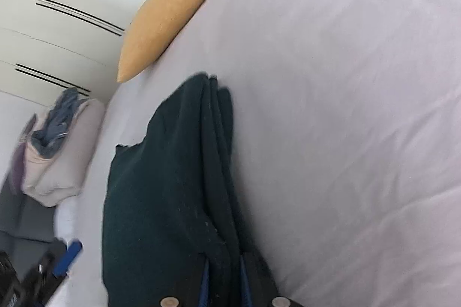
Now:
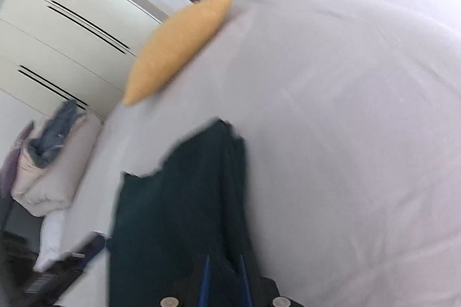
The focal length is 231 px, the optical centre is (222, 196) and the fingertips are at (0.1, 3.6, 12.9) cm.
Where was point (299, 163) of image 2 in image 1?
[288, 102]
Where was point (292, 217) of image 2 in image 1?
[282, 162]
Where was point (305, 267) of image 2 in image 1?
[300, 219]
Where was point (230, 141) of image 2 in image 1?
[214, 92]
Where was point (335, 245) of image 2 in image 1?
[333, 189]
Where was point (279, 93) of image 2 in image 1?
[264, 38]
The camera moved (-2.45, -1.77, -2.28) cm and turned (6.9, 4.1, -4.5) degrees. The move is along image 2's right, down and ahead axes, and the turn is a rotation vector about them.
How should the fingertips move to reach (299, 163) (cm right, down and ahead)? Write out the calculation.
Same point in image 1: (288, 102)
Lens distortion: noticeable, but triangulation still works here
Without the rotation = (288, 102) rotated by (-6.9, -4.1, 4.5) degrees = (274, 139)
Disparity in x = 274 − 299 = -25 px
Pixels from centre = 274 − 222 = 52 px
Depth = (focal length × move right − pixels from centre × move ahead) / disparity = (231 × (-2.45) − 52 × (-2.28)) / (-25) = (-565.95 − (-118.56)) / (-25) = -447.39 / (-25) = 17.9 cm
Right of the camera ≈ 6.3 cm
Down from the camera ≈ -2.7 cm
Offset = (right, down, depth) − fingertips = (6.3, -2.7, 17.9) − (0.1, 3.6, 12.9) = (6.2, -6.3, 5.0) cm
Between the fingers? no
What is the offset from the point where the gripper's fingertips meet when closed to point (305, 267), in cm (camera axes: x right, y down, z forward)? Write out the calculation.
Same point in image 1: (300, 219)
Lens distortion: too large to triangulate
Depth by eye ≈ 14.4 cm
Right of the camera ≈ 5.7 cm
Down from the camera ≈ 4.8 cm
Offset = (right, down, depth) − fingertips = (5.7, 4.8, 14.4) − (0.1, 3.6, 12.9) = (5.6, 1.2, 1.5) cm
Between the fingers? no
